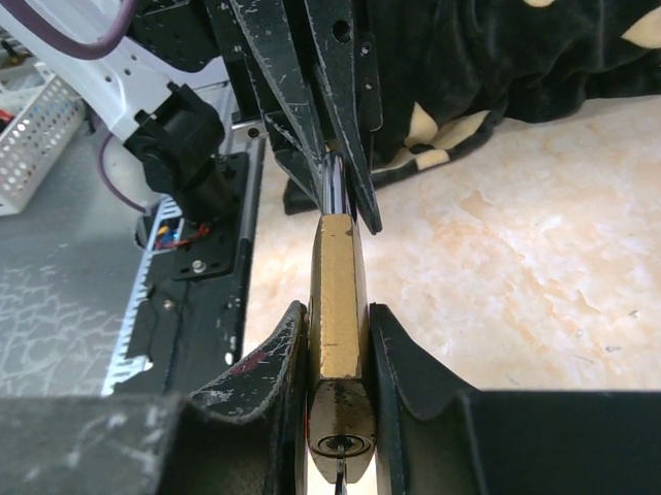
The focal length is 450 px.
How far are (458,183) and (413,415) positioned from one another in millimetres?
443

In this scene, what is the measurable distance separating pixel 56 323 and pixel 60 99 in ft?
1.372

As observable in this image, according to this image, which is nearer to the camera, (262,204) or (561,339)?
(561,339)

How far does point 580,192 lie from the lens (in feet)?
1.405

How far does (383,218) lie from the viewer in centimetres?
47.6

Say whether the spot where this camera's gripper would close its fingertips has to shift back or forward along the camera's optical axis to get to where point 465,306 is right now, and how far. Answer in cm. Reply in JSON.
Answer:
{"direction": "forward", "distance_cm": 23.7}

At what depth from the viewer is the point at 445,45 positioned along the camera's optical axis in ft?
1.433

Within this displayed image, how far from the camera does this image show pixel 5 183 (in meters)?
0.627

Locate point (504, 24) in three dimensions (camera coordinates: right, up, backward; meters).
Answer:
(0.170, 0.218, -0.424)

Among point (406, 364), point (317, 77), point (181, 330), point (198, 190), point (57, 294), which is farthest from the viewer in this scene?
point (57, 294)

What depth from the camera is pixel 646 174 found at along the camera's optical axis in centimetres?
42.0

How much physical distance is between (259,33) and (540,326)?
12.09 inches

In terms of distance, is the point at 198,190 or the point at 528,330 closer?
the point at 528,330

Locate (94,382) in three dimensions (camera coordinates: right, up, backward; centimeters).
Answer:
(-22.3, -12.8, -43.6)

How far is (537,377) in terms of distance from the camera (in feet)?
1.089

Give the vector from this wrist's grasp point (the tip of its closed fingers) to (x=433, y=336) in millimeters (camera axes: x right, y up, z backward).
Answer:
(82, -55, -228)

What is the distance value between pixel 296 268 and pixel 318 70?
0.298 m

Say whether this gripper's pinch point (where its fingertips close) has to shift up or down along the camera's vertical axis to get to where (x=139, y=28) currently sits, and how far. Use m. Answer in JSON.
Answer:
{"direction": "up", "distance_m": 0.164}

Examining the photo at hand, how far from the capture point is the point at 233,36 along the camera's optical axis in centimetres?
19.6

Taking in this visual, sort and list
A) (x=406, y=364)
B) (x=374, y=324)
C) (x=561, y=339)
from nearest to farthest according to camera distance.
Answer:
(x=406, y=364) < (x=374, y=324) < (x=561, y=339)

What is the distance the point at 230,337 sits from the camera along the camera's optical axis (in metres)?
0.431

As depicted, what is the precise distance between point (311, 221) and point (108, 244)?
25.6cm

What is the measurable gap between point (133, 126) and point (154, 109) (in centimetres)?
2.4

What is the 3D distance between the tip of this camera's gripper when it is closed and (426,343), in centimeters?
24.6

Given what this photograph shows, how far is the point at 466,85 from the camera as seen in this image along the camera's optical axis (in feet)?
1.512

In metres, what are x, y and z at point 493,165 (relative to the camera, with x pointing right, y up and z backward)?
(0.179, 0.090, -0.481)
